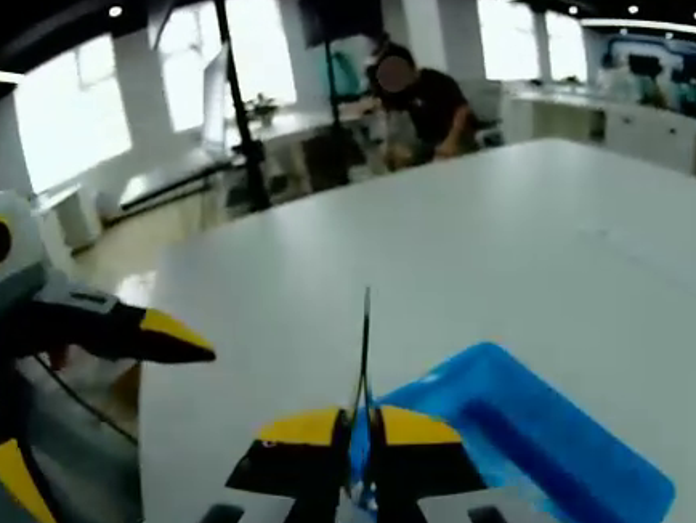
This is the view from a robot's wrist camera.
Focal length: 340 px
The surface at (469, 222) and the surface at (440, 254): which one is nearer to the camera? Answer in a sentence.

That would be the surface at (440, 254).

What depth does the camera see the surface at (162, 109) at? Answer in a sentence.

It's about 329 centimetres away.

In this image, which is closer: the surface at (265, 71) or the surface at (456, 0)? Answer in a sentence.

The surface at (456, 0) sits closer.

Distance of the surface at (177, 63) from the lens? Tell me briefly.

Close to 311 centimetres.

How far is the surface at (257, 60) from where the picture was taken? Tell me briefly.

Close to 342 centimetres.

